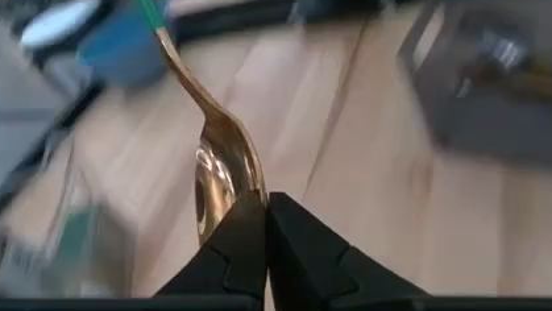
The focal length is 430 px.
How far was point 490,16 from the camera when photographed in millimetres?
328

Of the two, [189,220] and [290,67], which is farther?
[290,67]

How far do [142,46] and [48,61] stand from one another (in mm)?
1701

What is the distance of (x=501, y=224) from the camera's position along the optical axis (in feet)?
0.91

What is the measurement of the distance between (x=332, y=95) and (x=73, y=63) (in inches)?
72.32

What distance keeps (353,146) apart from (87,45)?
1.408 feet

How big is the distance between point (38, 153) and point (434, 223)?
19.38 inches

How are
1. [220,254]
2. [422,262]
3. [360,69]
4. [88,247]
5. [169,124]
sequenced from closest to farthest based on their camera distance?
[220,254], [422,262], [88,247], [360,69], [169,124]

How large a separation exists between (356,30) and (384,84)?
0.11 m

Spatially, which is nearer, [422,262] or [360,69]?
[422,262]

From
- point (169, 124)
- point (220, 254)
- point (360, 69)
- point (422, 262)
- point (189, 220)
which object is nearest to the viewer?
point (220, 254)

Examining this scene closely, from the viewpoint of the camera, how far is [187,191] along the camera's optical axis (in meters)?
0.40

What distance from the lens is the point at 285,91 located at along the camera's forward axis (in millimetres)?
451

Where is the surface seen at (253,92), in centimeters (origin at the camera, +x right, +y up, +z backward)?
(-2.6, 6.9, -47.1)

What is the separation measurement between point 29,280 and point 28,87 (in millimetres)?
3310

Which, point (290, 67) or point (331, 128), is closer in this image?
point (331, 128)

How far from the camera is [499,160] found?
1.004ft

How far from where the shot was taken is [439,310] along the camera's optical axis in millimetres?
38

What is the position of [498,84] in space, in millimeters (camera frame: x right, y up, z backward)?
(154, 50, -314)

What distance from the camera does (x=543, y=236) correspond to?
0.26 meters

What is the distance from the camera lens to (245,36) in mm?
569

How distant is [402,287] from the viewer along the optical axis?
0.07 meters

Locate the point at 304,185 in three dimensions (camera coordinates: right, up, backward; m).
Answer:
(0.022, -0.024, -0.354)
